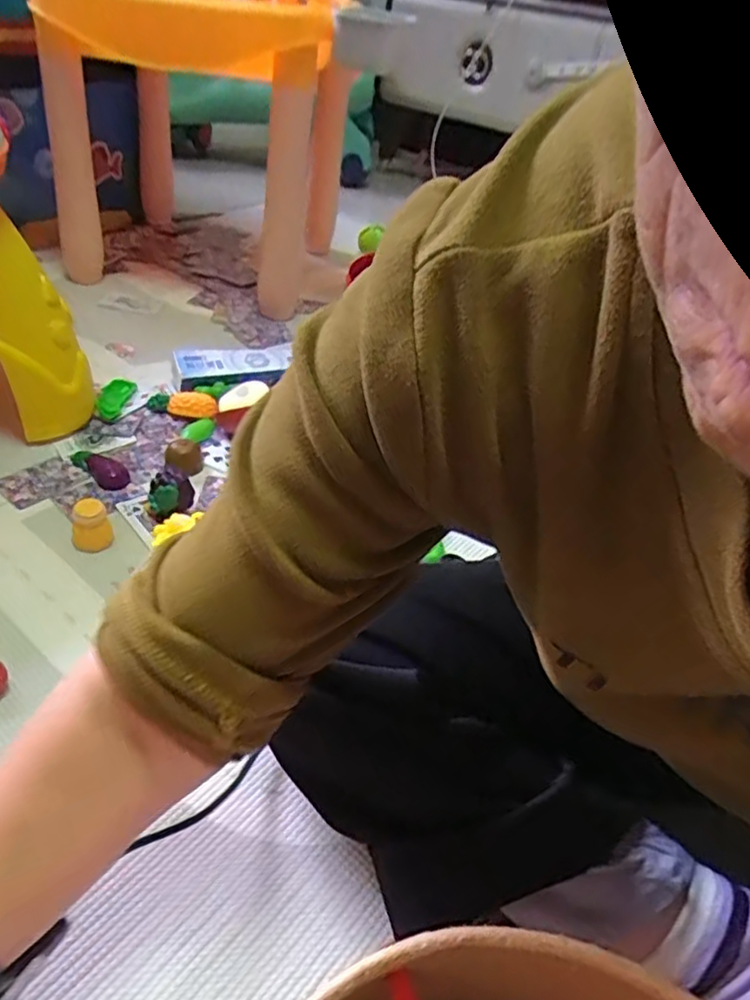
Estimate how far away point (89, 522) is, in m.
0.613
